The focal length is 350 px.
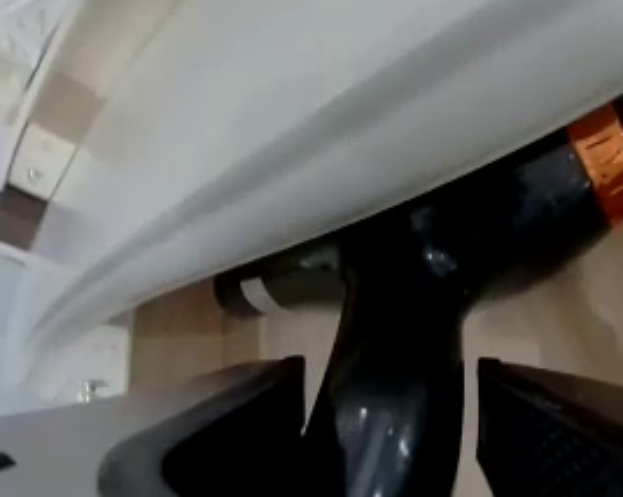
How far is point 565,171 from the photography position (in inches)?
3.63

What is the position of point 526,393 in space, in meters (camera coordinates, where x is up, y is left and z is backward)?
(-0.039, -0.053, -0.078)

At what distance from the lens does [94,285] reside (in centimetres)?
13.4

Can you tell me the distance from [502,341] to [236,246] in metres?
0.129

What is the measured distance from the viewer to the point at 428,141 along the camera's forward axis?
1.93 inches

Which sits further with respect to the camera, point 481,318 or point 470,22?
point 481,318

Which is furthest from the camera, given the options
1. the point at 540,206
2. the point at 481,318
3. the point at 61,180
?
the point at 61,180

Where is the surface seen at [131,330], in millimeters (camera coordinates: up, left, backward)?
(-57, 123, -239)

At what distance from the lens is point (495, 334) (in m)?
0.149

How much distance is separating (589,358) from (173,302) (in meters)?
0.262

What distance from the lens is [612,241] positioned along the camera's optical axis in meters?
0.117

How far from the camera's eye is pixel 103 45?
42.3 centimetres

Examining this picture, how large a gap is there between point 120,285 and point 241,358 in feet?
0.546

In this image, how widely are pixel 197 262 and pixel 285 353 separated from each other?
170 millimetres

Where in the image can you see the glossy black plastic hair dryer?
(404, 276)

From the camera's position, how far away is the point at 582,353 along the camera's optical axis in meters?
0.119

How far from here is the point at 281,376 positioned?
0.341ft

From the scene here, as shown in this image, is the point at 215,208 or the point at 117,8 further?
the point at 117,8
